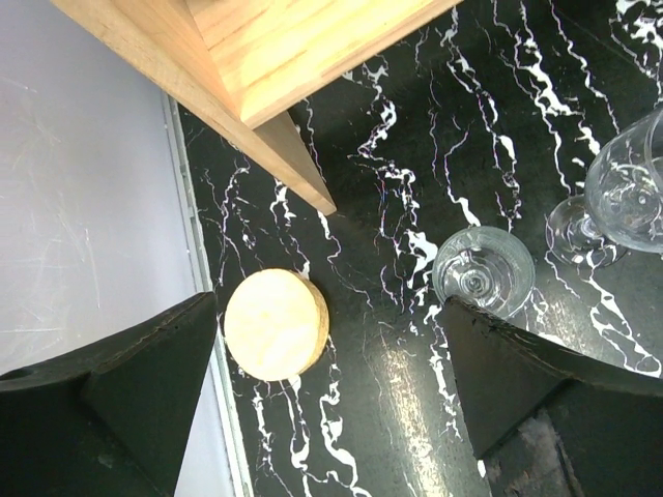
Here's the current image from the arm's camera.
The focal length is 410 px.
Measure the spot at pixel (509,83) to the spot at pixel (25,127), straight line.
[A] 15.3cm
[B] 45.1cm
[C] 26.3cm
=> [B] 45.1cm
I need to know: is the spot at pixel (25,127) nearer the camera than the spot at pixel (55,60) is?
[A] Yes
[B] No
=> [A] Yes
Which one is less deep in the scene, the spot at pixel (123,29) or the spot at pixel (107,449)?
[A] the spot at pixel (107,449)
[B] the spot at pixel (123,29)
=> [A] the spot at pixel (107,449)
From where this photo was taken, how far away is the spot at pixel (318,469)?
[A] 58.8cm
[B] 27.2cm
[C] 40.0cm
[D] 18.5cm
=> [C] 40.0cm
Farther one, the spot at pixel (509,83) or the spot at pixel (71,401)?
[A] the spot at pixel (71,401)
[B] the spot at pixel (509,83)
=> [B] the spot at pixel (509,83)
